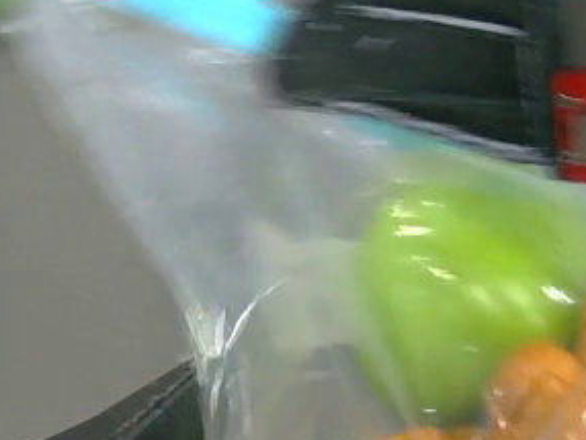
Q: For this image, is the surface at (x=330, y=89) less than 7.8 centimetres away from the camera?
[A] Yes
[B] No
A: B
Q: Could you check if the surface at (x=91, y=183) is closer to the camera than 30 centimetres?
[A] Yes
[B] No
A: B
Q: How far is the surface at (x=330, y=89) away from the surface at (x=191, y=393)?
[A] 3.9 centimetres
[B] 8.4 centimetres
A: B
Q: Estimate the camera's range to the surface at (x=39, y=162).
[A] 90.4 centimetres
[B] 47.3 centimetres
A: B
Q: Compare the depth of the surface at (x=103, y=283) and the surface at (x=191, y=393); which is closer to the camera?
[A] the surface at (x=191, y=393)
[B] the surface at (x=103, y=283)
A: A
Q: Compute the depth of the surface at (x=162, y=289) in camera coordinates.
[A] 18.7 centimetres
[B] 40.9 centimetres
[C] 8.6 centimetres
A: B
